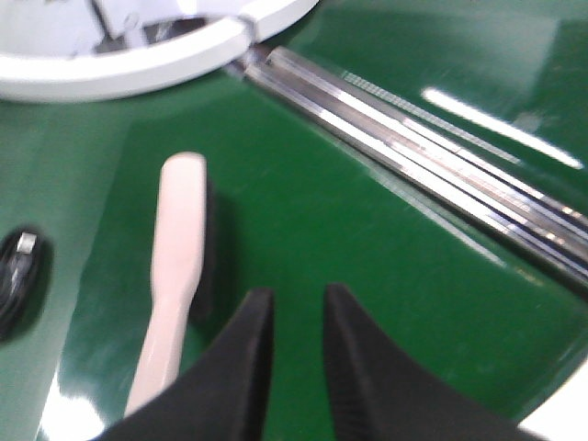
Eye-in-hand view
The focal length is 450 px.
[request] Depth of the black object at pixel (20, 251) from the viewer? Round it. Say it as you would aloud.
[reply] fifteen inches
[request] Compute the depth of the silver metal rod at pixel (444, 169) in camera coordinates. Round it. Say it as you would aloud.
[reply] eighteen inches
